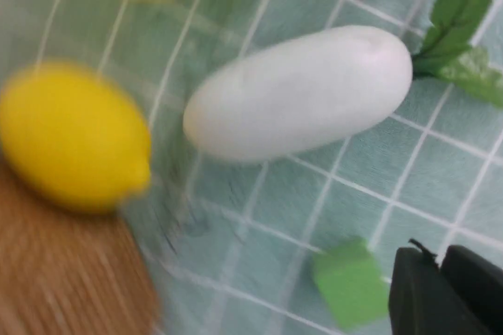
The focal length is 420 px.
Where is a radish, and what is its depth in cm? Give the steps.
Location: (295, 97)
Endpoints: (185, 131), (410, 59)
Apparent size = √((410 − 185)² + (131 − 59)²) = 236 px
Physical size ≈ 12.9 cm
Distance from the camera = focal length × physical size / apparent size = 420 × 12.9 / 236 = 23.0 cm
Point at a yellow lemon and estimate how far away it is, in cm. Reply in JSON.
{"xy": [74, 134], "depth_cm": 22.4}
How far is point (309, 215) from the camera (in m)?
0.271
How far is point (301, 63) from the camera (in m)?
0.219
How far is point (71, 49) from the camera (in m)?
0.284
